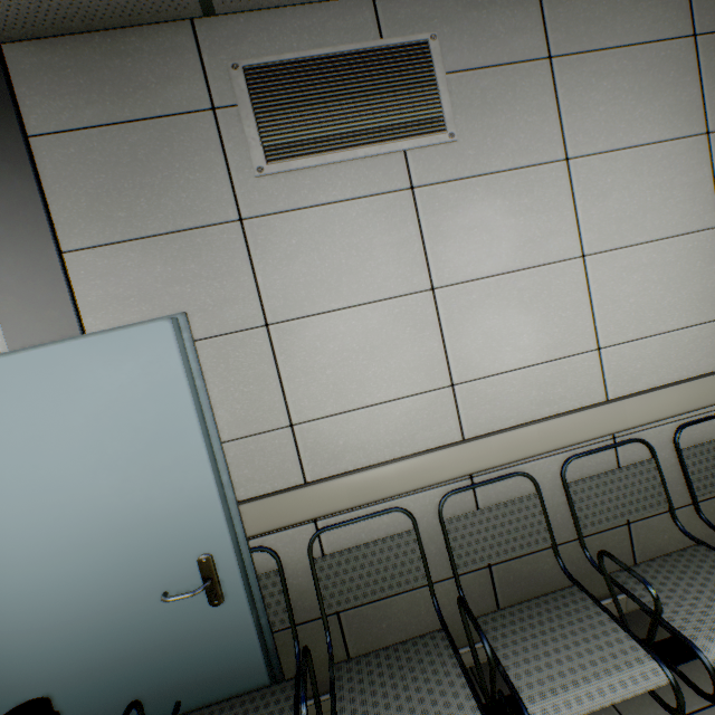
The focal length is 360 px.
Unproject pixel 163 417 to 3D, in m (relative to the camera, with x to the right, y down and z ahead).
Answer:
(-0.77, 0.24, 1.43)

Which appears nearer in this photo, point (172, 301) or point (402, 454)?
point (172, 301)

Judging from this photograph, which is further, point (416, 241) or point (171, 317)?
point (416, 241)

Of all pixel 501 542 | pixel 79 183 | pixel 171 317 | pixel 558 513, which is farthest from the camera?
pixel 558 513

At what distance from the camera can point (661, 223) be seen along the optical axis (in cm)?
188

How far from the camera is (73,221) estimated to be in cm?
154

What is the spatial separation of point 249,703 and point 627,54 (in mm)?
3453

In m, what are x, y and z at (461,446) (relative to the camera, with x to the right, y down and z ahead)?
(0.52, 0.44, 1.76)

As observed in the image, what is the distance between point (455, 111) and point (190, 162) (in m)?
1.25

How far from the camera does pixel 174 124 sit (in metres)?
1.56

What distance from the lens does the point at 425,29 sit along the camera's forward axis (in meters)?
1.67

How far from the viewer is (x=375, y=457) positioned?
176cm

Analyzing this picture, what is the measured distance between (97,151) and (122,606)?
1.92m

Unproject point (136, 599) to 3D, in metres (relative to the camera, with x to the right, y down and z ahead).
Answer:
(-0.91, 1.00, 1.48)

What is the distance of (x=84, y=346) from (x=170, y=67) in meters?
1.25

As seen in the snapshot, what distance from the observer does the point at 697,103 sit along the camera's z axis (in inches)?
73.2

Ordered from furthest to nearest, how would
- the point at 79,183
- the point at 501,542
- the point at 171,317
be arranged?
1. the point at 501,542
2. the point at 79,183
3. the point at 171,317

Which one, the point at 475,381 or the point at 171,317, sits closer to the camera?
the point at 171,317

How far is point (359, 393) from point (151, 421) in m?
0.89

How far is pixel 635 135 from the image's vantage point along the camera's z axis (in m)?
1.83

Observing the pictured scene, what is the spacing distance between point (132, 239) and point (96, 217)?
0.55 ft

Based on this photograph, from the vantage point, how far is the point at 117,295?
158cm

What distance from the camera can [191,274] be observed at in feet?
5.28
